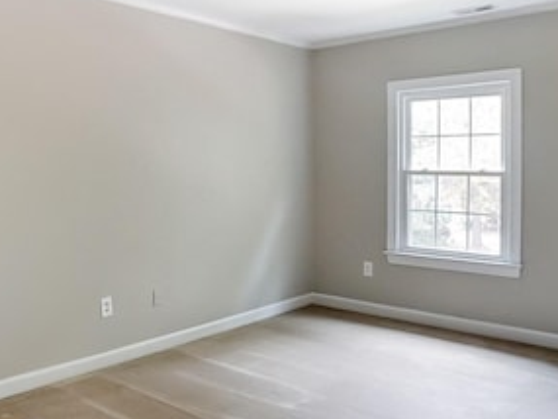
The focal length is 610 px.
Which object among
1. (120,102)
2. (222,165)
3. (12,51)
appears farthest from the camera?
(222,165)

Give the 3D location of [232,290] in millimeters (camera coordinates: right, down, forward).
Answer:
(-389, 633, 4919)

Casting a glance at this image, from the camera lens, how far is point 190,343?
4.50m

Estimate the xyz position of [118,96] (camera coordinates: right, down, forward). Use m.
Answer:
(-1.08, -0.75, 3.93)

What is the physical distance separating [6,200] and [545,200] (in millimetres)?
3611

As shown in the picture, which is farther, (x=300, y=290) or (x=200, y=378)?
(x=300, y=290)

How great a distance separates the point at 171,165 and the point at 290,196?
56.9 inches

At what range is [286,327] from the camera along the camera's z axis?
195 inches

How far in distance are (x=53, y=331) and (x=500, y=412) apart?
8.34ft

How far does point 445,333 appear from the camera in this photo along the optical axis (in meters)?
4.85

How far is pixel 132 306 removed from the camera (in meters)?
4.13

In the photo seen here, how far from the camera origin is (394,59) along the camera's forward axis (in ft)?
16.8

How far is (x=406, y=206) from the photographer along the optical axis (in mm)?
5224

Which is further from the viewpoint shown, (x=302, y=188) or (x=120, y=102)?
(x=302, y=188)

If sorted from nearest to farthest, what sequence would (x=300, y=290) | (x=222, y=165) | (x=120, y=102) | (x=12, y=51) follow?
(x=12, y=51) → (x=120, y=102) → (x=222, y=165) → (x=300, y=290)

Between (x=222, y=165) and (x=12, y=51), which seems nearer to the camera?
(x=12, y=51)

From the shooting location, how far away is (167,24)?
4222mm

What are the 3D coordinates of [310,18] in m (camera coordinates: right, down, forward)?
(0.24, -1.49, 4.62)

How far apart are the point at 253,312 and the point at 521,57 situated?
285 cm

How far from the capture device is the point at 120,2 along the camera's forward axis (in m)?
3.87

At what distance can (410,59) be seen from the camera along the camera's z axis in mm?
5039

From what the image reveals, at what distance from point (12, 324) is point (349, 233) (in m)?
3.02

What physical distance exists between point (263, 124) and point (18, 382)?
275cm
